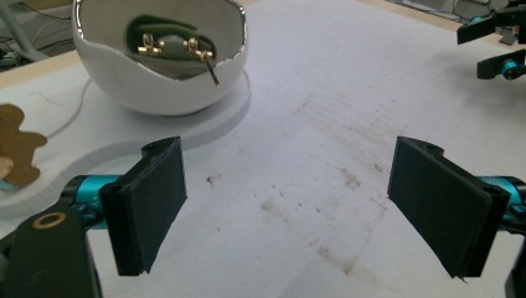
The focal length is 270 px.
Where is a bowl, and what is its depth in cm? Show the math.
Position in the image: (124, 81)
Opposite edges: (80, 57), (246, 57)
Apparent size = 246 − 80 = 166 px
Physical size ≈ 12.3 cm
Depth = focal length × physical size ÷ apparent size = 270 × 12.3 ÷ 166 = 20.0 cm
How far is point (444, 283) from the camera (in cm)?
17.1
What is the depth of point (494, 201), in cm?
6.4
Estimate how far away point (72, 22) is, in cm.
18.6
